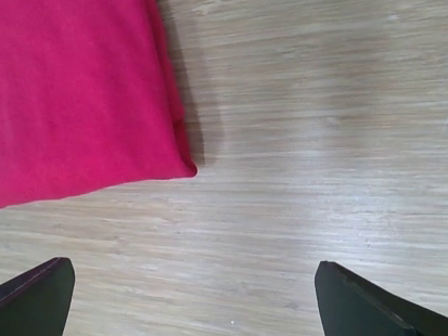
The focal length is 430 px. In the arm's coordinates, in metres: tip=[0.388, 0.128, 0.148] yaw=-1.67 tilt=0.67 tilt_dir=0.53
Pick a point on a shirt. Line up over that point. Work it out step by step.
Shirt: at (46, 76)
Going straight down, the gripper lands at: (286, 181)
Offset right in the image ≈ -0.162 m
Offset up in the image ≈ 0.060 m
Image right, in the arm's axes = (cos(yaw), sin(yaw)) = (cos(-1.67), sin(-1.67)) = (-0.099, -0.995)
Image up, in the arm's axes = (-sin(yaw), cos(yaw)) = (0.995, -0.099)
Move = offset right × image right + offset up × image up = -0.162 × (-0.099, -0.995) + 0.060 × (0.995, -0.099) = (0.076, 0.155) m
Target = tip + move = (0.388, 0.128) + (0.076, 0.155) = (0.464, 0.283) m
Length of the move = √(0.076² + 0.155²) = 0.173 m
Lined up before the move (within 0.02 m)? 0.173 ≥ 0.02, so no
